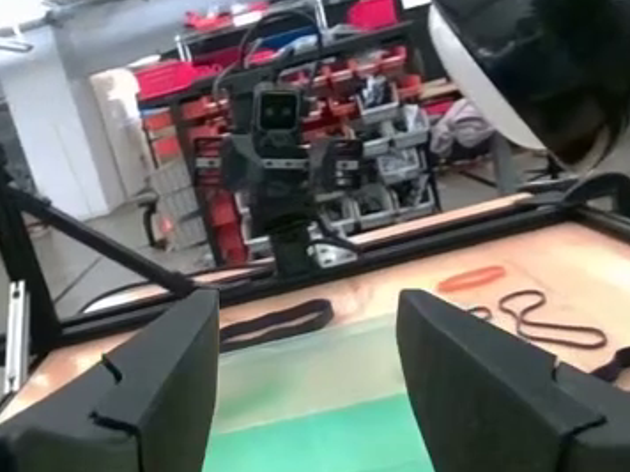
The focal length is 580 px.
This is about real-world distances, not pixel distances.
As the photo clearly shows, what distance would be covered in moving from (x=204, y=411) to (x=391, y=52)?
95.46 inches

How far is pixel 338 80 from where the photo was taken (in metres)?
2.343

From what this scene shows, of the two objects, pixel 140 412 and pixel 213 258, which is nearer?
pixel 140 412

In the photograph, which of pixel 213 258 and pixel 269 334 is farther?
pixel 213 258

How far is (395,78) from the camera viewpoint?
236.0 cm

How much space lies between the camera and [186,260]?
3.103 m

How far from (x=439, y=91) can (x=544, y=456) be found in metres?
2.672

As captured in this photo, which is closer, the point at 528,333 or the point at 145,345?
the point at 145,345

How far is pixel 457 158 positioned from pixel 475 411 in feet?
7.961

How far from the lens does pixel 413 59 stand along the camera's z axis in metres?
2.411

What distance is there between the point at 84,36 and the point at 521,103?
5690 mm

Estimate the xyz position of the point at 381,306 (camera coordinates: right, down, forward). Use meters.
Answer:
(0.071, 0.078, 0.656)

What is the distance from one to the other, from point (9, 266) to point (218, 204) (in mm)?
2068

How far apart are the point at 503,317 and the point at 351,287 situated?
21.5 centimetres

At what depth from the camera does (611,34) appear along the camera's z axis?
0.801ft

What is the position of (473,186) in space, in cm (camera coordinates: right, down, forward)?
(93.0, -30.0, 353.6)

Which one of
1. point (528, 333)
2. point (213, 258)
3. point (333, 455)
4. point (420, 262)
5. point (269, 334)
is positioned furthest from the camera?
point (213, 258)

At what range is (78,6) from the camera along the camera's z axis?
16.616ft

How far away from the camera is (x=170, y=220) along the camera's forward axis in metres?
3.053

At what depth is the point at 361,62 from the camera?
236.6 centimetres

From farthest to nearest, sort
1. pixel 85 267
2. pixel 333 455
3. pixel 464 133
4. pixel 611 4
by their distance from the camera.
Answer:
pixel 85 267, pixel 464 133, pixel 333 455, pixel 611 4

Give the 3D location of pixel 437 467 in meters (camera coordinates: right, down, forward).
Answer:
(0.019, 0.036, 0.093)

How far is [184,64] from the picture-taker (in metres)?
2.705
